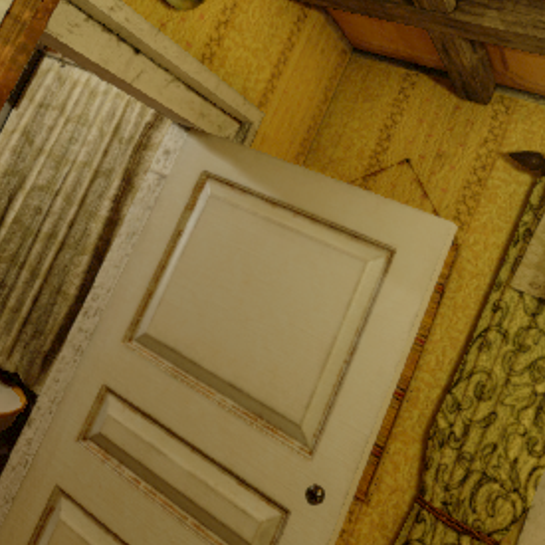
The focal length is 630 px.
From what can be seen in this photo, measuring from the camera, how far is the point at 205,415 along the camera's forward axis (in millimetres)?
2281

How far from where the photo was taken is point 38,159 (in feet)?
12.6

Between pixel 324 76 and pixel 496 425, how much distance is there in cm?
173

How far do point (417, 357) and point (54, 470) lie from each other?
145cm

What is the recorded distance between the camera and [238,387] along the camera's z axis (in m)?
2.24

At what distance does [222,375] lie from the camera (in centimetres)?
227

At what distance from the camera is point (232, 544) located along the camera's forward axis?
2.20 meters

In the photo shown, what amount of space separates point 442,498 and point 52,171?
272cm

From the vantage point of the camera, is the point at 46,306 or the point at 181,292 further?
the point at 46,306

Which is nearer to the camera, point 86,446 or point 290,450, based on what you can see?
point 290,450

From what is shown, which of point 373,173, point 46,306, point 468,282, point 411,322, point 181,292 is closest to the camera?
point 411,322

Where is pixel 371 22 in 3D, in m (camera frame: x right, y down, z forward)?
(0.46, -1.15, 2.72)

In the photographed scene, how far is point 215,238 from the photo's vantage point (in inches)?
93.0

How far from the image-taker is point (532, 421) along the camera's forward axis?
8.18 feet

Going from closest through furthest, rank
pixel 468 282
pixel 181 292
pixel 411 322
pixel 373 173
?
pixel 411 322
pixel 181 292
pixel 468 282
pixel 373 173

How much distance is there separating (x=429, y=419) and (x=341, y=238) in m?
1.04

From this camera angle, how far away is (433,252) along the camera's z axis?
200 centimetres

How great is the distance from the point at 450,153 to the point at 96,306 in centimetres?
168

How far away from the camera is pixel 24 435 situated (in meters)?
2.65

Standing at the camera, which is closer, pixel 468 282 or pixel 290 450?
pixel 290 450

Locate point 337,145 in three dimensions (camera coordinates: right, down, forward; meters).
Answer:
(0.34, -0.65, 3.14)

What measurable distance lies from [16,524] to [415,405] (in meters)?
1.56

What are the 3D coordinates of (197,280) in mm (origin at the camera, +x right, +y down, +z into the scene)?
(-262, 8, 2369)
